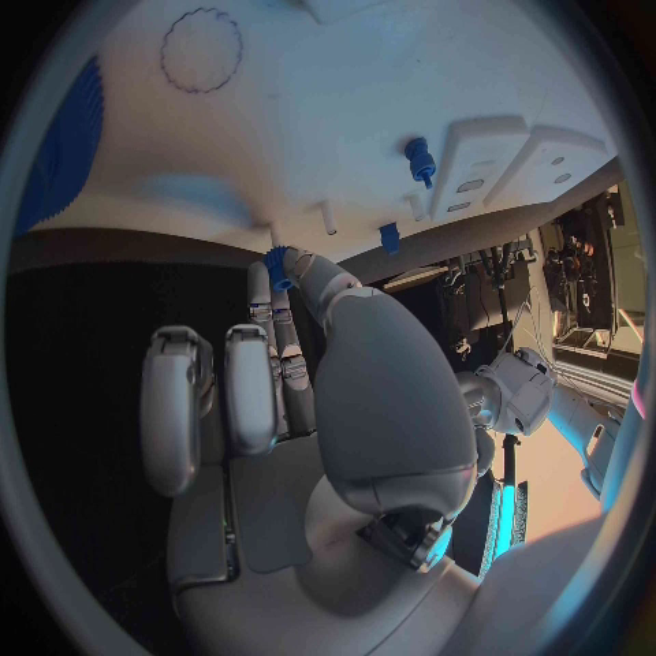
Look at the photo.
Locate a blue peg and estimate the distance from the camera (mm). Answer "none" if you can't see it. Answer: <418, 160>, 75 mm
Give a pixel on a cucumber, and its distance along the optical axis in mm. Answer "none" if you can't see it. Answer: none
What's the z-distance of the surface at <254, 181> from the camera? Answer in a sentence. Answer: In this image, the depth of the surface at <254, 181> is roughly 80 mm.
